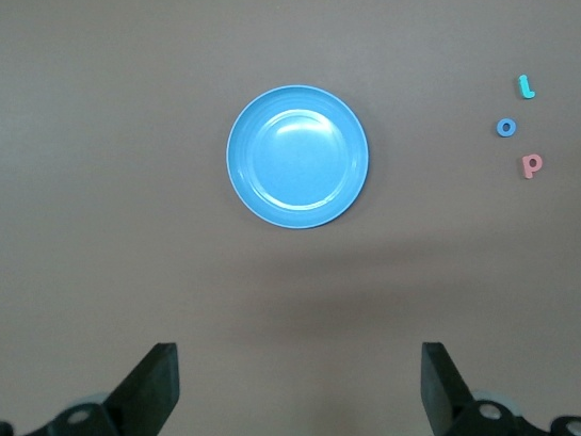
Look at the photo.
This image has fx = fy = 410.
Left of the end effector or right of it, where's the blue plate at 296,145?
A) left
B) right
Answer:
A
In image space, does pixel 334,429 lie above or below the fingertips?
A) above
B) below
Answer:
B
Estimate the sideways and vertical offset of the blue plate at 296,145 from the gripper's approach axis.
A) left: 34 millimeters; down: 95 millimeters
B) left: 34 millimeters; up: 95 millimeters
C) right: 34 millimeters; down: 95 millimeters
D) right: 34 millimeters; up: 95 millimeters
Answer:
B
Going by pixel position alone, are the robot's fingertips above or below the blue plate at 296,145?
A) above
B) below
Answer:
B
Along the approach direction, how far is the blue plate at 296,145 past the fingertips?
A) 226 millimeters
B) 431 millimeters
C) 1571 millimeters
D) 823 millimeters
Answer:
B
